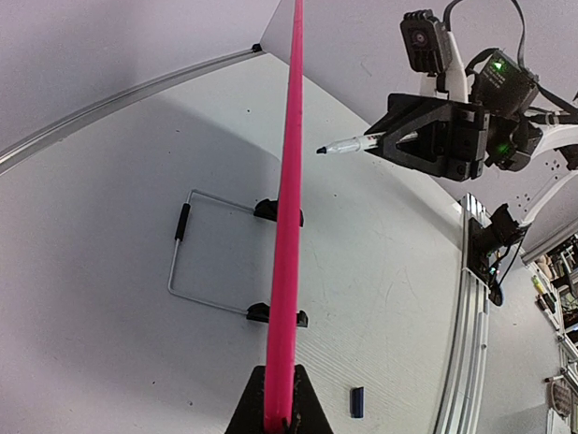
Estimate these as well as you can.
distance camera to the spot at pixel 370,198 = 61.5 cm
the spot at pixel 111,391 range from camera = 24.8 cm
the spot at pixel 46,210 depth value = 31.3 cm
z offset the spot at pixel 136,237 from the spot at pixel 284,385 = 29.2 cm
distance the spot at pixel 136,237 to the spot at pixel 33,229 = 13.3 cm
camera range to the spot at pixel 339,254 = 48.9 cm
the spot at pixel 33,229 range from camera = 29.3 cm
Euclidean the spot at pixel 370,198–the spot at pixel 284,385 = 57.8 cm
